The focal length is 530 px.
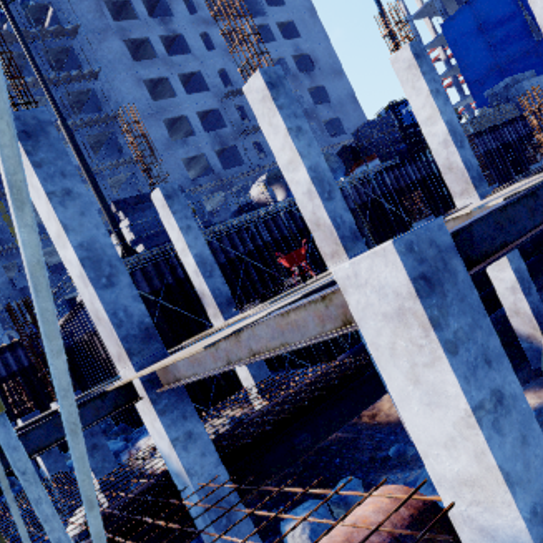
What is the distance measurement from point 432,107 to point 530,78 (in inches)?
1254

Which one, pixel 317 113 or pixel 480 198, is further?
pixel 317 113

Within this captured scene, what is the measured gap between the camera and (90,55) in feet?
160

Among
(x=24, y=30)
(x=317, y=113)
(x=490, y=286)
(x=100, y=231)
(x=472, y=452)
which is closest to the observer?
(x=472, y=452)

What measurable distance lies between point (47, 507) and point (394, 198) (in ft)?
87.8

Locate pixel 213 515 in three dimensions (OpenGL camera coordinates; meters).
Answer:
(-0.87, -3.64, -7.42)

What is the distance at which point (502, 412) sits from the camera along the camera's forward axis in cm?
377

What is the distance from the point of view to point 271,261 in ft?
72.5

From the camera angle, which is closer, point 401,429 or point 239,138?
point 401,429

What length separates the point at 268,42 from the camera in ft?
213

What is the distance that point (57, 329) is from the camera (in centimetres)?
132

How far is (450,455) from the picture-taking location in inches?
151

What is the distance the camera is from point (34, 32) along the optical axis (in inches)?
1763

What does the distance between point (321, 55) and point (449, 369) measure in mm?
68288

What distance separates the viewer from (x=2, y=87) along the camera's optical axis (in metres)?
1.03

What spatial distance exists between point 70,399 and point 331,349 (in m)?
21.3

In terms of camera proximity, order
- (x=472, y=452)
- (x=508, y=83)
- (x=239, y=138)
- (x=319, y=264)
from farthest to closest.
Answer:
1. (x=239, y=138)
2. (x=508, y=83)
3. (x=319, y=264)
4. (x=472, y=452)

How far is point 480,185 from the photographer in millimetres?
14095

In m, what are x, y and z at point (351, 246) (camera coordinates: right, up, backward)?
(1.52, 0.41, -10.82)

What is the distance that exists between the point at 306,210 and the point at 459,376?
303 inches

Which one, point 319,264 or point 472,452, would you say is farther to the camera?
point 319,264

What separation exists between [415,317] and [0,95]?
10.2ft

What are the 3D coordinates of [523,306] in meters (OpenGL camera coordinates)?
(6.21, -0.98, -13.86)
